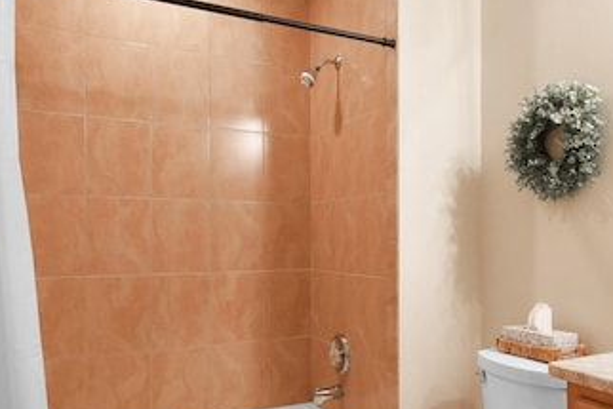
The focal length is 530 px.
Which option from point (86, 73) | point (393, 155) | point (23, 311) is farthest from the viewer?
point (86, 73)

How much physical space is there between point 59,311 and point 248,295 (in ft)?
2.64

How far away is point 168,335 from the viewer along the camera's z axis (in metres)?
2.49

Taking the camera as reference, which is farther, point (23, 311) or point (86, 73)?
point (86, 73)

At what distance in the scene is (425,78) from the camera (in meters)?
2.07

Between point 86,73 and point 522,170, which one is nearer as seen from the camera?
point 522,170

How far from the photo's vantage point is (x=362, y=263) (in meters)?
2.25

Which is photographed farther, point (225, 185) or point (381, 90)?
point (225, 185)

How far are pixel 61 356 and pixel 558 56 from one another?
229 centimetres

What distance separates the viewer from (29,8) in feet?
7.76

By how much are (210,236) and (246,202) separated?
0.24 m

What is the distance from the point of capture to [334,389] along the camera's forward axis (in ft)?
7.77

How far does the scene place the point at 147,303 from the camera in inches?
97.0

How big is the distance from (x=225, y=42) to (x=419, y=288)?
4.96 ft

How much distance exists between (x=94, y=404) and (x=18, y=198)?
1.21 m

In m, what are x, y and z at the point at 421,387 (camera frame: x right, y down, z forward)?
(0.46, 0.72, 2.01)

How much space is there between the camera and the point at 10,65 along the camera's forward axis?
5.28ft

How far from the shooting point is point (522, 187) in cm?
182

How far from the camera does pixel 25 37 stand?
2348 mm

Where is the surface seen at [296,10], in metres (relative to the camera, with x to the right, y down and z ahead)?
(-0.04, -1.00, 2.83)

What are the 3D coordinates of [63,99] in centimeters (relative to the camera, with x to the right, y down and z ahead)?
(-100, -43, 238)

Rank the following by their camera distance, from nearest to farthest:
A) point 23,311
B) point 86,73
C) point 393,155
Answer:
1. point 23,311
2. point 393,155
3. point 86,73

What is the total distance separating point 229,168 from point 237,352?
0.90m
